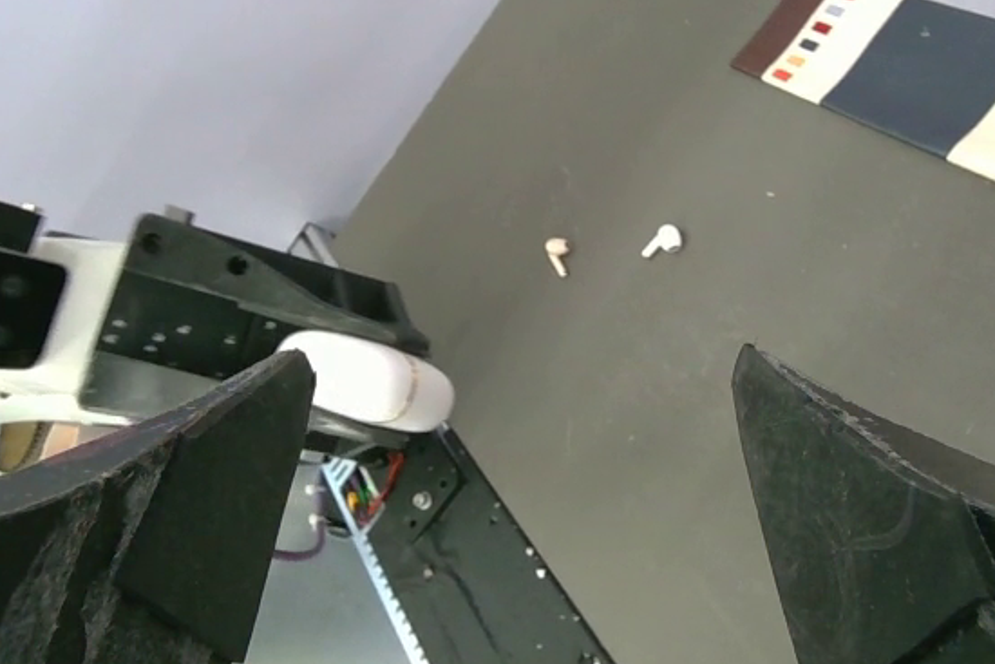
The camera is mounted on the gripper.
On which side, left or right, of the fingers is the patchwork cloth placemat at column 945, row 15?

right

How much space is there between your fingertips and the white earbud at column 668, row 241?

around 360mm

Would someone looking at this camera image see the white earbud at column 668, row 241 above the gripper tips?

yes

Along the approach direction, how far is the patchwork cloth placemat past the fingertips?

around 316mm

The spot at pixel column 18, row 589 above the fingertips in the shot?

no

